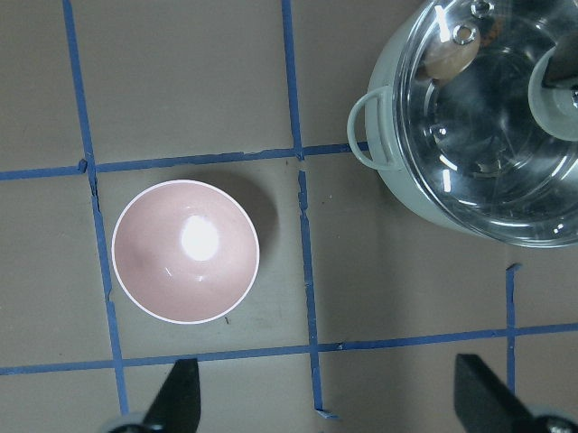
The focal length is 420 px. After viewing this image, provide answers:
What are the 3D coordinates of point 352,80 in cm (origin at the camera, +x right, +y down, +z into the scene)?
(6.8, -15.3, 46.5)

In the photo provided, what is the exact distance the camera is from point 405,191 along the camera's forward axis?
0.393 m

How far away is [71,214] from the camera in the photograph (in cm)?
48.5

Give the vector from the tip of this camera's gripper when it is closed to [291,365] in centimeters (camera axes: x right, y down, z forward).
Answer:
(-1.3, 12.3, 35.0)

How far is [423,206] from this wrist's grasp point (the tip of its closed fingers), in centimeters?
25.6

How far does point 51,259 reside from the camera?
493 mm

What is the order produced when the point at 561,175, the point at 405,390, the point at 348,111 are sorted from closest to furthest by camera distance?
the point at 561,175 → the point at 348,111 → the point at 405,390

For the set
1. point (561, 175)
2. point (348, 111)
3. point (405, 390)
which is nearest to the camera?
point (561, 175)

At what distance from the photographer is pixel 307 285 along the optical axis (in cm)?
49.6

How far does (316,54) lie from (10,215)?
0.397 meters

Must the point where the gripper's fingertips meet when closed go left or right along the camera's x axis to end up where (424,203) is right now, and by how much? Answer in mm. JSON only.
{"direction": "right", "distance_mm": 105}

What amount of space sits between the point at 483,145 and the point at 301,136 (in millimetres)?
193

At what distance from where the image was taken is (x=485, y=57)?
42.1cm

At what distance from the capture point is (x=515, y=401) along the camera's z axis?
113 mm

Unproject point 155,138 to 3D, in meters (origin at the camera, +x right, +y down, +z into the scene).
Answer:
(-0.153, -0.090, 0.474)

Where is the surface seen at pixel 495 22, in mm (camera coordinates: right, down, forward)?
(196, -189, 401)

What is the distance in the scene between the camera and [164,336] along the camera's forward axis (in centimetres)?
50.5

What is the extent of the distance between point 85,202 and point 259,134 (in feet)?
0.709

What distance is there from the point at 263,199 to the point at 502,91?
276mm

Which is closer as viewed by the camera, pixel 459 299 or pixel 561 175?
pixel 561 175

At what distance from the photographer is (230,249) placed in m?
0.478

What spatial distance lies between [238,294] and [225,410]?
186 millimetres

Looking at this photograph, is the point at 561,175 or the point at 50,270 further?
the point at 50,270

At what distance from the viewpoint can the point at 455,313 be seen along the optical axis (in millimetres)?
500

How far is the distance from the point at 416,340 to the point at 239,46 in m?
0.398

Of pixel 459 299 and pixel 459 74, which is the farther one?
pixel 459 299

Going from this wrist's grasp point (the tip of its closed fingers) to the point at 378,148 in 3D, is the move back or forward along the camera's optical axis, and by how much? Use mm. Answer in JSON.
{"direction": "forward", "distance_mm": 219}
